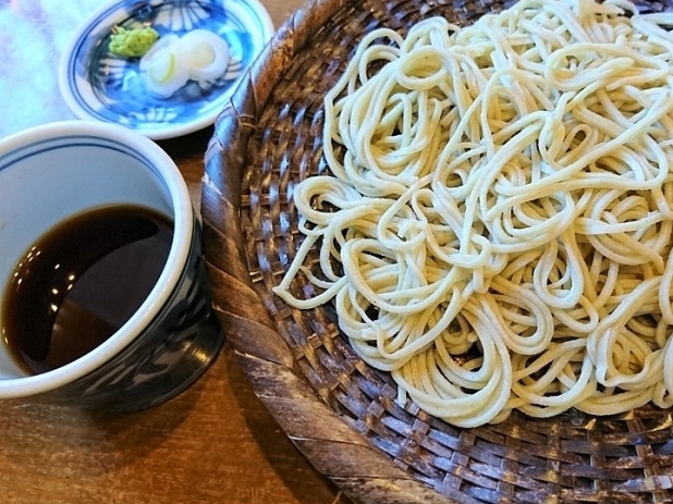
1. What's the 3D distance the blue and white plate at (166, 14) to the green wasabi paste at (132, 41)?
24 mm
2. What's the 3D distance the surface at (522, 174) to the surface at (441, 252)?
40 mm
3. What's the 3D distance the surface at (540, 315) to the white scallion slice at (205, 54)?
186 mm
